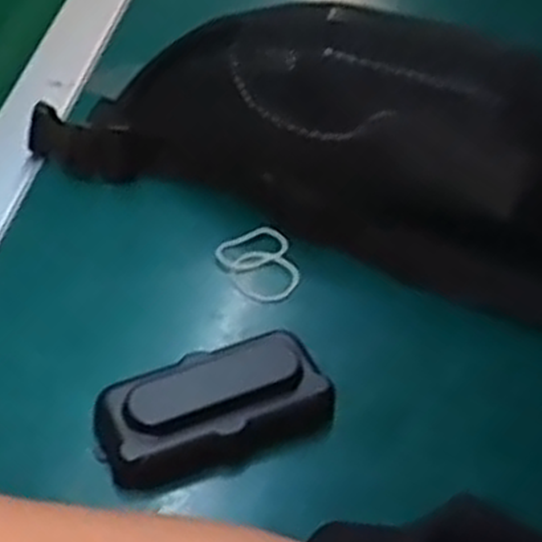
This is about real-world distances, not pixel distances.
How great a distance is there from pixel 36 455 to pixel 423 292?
21.5 cm

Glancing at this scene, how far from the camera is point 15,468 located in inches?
16.84

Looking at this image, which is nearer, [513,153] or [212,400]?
[212,400]

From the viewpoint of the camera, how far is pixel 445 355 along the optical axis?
18.89 inches

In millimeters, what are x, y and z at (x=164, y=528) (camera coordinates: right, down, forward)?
(-38, 92, 336)

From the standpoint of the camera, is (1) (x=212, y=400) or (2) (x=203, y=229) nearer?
(1) (x=212, y=400)

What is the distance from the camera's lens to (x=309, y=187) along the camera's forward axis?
0.533 metres

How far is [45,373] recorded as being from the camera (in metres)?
0.460

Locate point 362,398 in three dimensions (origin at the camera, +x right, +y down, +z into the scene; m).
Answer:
(0.043, 0.061, 0.461)

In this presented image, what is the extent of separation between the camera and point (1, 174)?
539 millimetres

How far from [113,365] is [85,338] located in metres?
0.021

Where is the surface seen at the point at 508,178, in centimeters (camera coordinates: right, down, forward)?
(11.4, -4.4, 48.7)

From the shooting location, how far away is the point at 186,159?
0.545m

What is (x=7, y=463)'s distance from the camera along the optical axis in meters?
0.428

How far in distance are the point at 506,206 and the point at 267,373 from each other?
0.494 ft

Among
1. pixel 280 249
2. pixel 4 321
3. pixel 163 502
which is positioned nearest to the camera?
pixel 163 502

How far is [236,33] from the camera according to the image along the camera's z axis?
0.552 metres

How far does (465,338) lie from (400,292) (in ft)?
0.137

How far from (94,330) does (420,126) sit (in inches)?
7.66

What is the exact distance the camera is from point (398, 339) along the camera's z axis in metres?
0.482

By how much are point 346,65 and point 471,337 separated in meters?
0.159

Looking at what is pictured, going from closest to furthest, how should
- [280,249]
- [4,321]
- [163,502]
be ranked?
1. [163,502]
2. [4,321]
3. [280,249]
